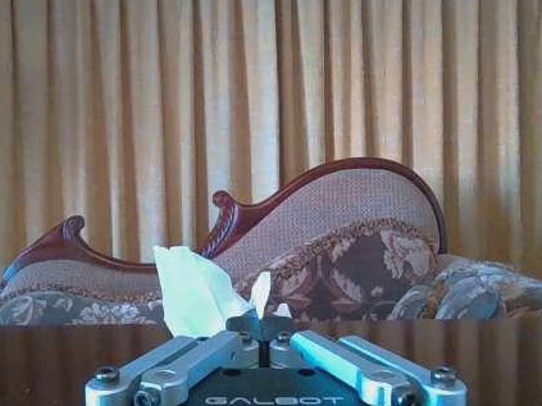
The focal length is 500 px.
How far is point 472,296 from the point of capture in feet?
3.577

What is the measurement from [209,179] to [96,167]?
54.7 centimetres

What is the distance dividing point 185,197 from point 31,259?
78.0cm

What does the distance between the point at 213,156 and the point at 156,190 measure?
313 millimetres

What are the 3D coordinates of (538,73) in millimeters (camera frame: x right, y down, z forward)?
(1263, -613, 2465)

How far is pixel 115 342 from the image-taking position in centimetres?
59.7

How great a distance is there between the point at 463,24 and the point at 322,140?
33.60 inches

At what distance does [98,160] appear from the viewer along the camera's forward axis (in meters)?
2.356

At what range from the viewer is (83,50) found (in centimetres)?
234.2

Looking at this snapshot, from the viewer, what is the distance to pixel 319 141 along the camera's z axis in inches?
95.59

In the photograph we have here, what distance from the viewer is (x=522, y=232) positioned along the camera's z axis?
2445 mm

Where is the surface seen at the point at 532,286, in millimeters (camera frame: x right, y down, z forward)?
(637, 204, 1266)

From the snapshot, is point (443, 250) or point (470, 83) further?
point (470, 83)

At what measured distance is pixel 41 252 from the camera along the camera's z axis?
5.976 feet

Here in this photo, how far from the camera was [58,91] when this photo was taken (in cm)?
234.2

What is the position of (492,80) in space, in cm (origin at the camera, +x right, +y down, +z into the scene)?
(104.8, -58.4, 246.1)

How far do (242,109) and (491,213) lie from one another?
1.285m

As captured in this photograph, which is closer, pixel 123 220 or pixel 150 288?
pixel 150 288

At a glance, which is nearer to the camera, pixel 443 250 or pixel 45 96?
pixel 443 250

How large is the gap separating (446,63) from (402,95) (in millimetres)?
249

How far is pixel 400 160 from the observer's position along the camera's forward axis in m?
2.440
